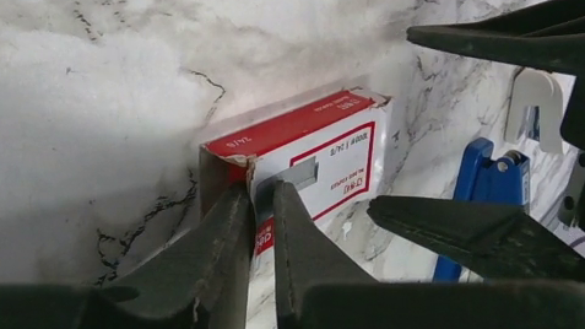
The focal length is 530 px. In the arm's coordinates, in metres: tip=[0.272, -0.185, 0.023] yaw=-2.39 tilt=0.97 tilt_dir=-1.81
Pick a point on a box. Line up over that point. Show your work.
Box: pixel (314, 146)
Spot straight below the gripper: (232, 179)
Offset right in the picture ~ 0.020 m
Offset up in the picture ~ 0.008 m
Picture right, in the arm's axes = (cos(yaw), sin(yaw)) = (cos(-2.39), sin(-2.39)) = (-0.731, -0.683)
Picture up, in the arm's axes = (-sin(yaw), cos(yaw)) = (0.683, -0.731)
Move = offset right * picture right + offset up * picture up = 0.020 * (-0.731, -0.683) + 0.008 * (0.683, -0.731) = (-0.009, -0.020) m
Target = tip + move = (0.272, -0.185) + (-0.009, -0.020) = (0.263, -0.205) m
Length of the move = sqrt((-0.009)**2 + (-0.020)**2) = 0.022 m
Lined up to begin with (within 0.02 m)? 0.022 >= 0.02, so no
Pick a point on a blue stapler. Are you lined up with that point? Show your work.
Blue stapler: pixel (491, 179)
Spot straight below the gripper: (232, 179)
Offset right in the picture ~ 0.207 m
Offset up in the picture ~ -0.084 m
Picture right, in the arm's axes = (cos(yaw), sin(yaw)) = (cos(-2.39), sin(-2.39)) = (-0.731, -0.683)
Picture up, in the arm's axes = (-sin(yaw), cos(yaw)) = (0.683, -0.731)
Move = offset right * picture right + offset up * picture up = 0.207 * (-0.731, -0.683) + (-0.084) * (0.683, -0.731) = (-0.209, -0.080) m
Target = tip + move = (0.272, -0.185) + (-0.209, -0.080) = (0.063, -0.265) m
Length of the move = sqrt((-0.209)**2 + (-0.080)**2) = 0.224 m
Lined up (within 0.02 m)? 0.224 >= 0.02, so no
